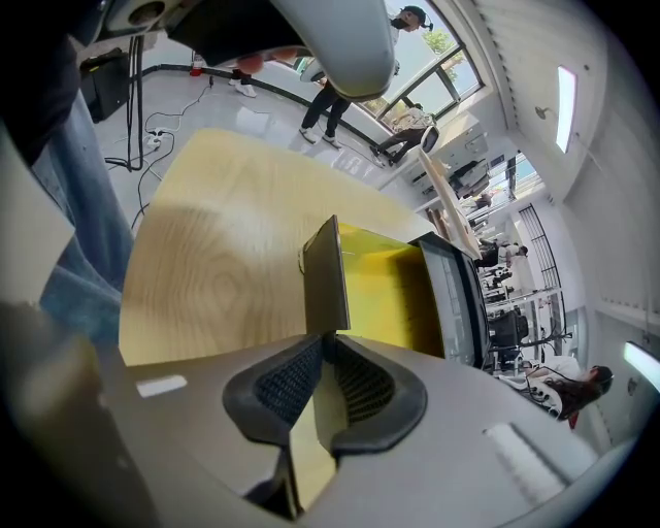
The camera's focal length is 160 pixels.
### Report the depth value at the spot at x=236, y=321.
~0.383 metres

### the spot at x=226, y=293 vs the spot at x=284, y=289, which is further away
the spot at x=284, y=289

### Has the spot at x=378, y=166 got more than 8.7 metres of space between it and the camera? Return a boolean.
false

### Which one's further back, the spot at x=394, y=118 or the spot at x=329, y=129?
the spot at x=394, y=118

